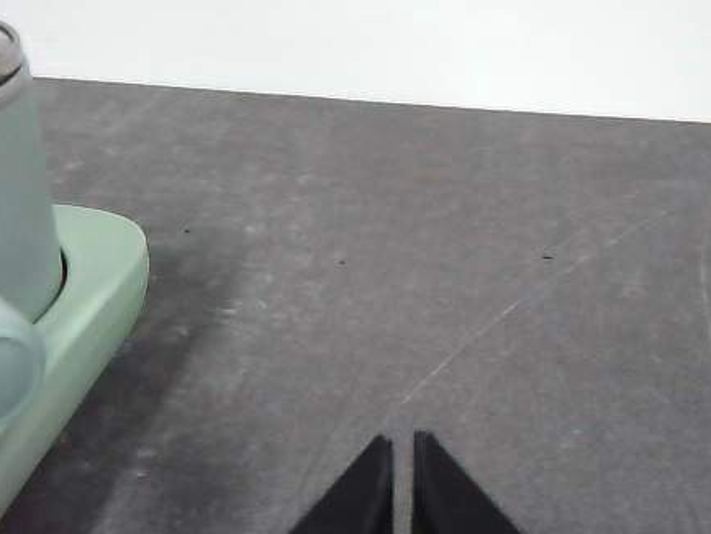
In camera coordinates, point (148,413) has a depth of 0.320 m.
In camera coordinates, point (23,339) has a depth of 0.172 m.
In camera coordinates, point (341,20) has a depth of 0.682 m.
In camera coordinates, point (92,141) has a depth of 0.594 m.
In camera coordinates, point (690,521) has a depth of 0.271 m.
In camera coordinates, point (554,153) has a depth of 0.607 m.
